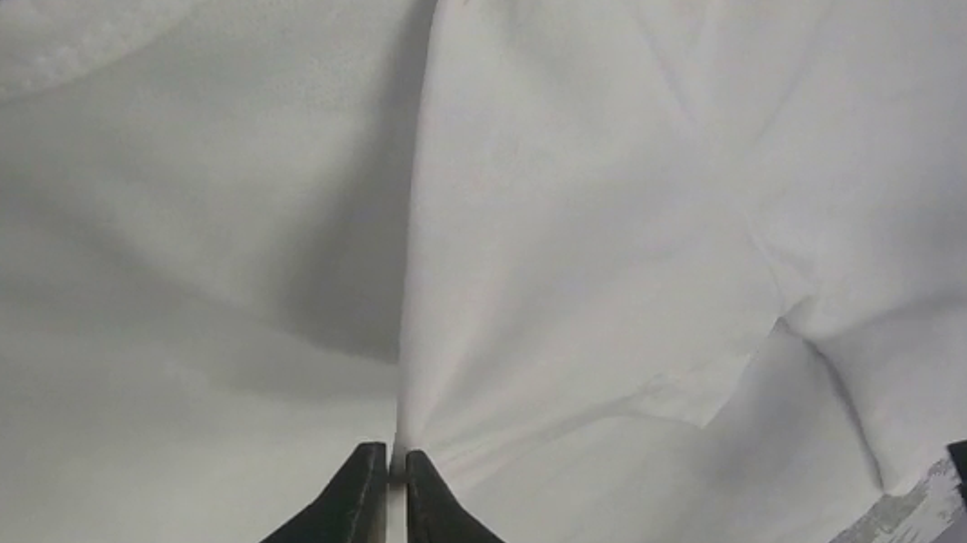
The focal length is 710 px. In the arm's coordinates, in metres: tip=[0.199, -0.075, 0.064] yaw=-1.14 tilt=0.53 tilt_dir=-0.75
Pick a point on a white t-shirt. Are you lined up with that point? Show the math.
White t-shirt: at (678, 142)
Spot straight below the gripper: (298, 335)
Offset right in the picture ≈ 0.117 m
Offset up in the picture ≈ 0.033 m
Picture right, in the arm's axes = (cos(yaw), sin(yaw)) = (cos(-1.14), sin(-1.14)) = (0.418, -0.909)
Picture up, in the arm's axes = (-sin(yaw), cos(yaw)) = (0.909, 0.418)
Move = offset right × picture right + offset up × picture up = 0.117 × (0.418, -0.909) + 0.033 × (0.909, 0.418) = (0.079, -0.093) m
New position = tip + move = (0.199, -0.075) + (0.079, -0.093) = (0.278, -0.168) m
Length of the move = √(0.079² + (-0.093)²) = 0.122 m
Lined up (within 0.02 m)? 0.122 ≥ 0.02, so no
